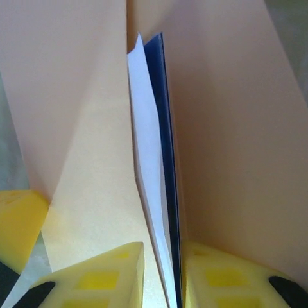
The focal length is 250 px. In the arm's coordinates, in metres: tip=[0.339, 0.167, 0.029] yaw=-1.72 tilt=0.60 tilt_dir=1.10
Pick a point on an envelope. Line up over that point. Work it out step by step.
Envelope: at (244, 128)
Going straight down, the gripper lands at: (161, 252)
Gap right in the image ≈ 0.025 m
Gap up in the image ≈ 0.046 m
Image right, in the arm's axes = (cos(yaw), sin(yaw)) = (cos(-1.72), sin(-1.72)) = (-0.149, -0.989)
Image up, in the arm's axes = (-sin(yaw), cos(yaw)) = (0.989, -0.149)
Move = gap right × image right + gap up × image up = 0.025 × (-0.149, -0.989) + 0.046 × (0.989, -0.149) = (0.042, -0.032) m
Target = tip + move = (0.339, 0.167) + (0.042, -0.032) = (0.381, 0.135) m
Distance to move = √(0.042² + (-0.032)²) = 0.053 m
Lined up before the move (within 0.02 m)? 0.053 ≥ 0.02, so no
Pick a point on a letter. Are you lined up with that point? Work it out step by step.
Letter: at (145, 160)
Going straight down, the gripper lands at: (161, 252)
Gap right in the image ≈ -0.008 m
Gap up in the image ≈ 0.033 m
Image right, in the arm's axes = (cos(yaw), sin(yaw)) = (cos(-1.72), sin(-1.72)) = (-0.149, -0.989)
Image up, in the arm's axes = (-sin(yaw), cos(yaw)) = (0.989, -0.149)
Move = gap right × image right + gap up × image up = -0.008 × (-0.149, -0.989) + 0.033 × (0.989, -0.149) = (0.034, 0.003) m
Target = tip + move = (0.339, 0.167) + (0.034, 0.003) = (0.373, 0.170) m
Distance to move = √(0.034² + 0.003²) = 0.034 m
Lined up (within 0.02 m)? 0.034 ≥ 0.02, so no
